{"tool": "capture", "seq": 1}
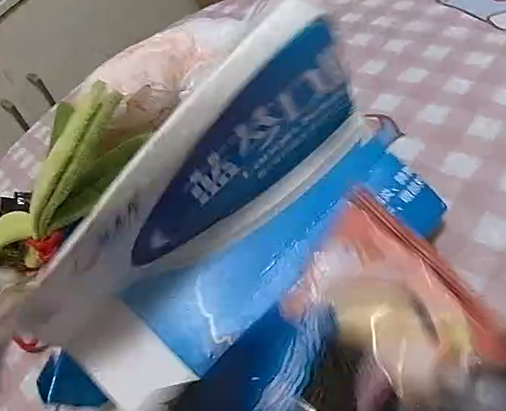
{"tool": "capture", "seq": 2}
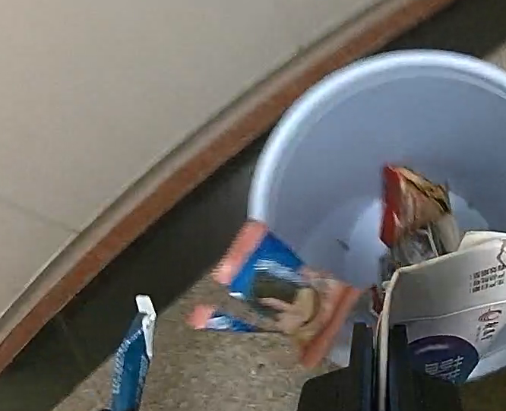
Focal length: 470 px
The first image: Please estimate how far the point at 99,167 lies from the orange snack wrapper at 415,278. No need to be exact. 12 cm.
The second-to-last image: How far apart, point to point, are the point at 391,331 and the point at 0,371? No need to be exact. 18 cm.
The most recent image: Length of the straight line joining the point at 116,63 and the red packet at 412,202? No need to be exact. 33 cm.
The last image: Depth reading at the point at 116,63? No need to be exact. 43 cm.
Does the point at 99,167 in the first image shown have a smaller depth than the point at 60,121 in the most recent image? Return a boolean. True
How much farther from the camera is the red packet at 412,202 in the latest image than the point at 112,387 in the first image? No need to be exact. 33 cm.
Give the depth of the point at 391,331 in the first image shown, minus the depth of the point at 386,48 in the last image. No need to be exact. -52 cm.
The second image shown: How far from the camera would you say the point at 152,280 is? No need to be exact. 65 cm.
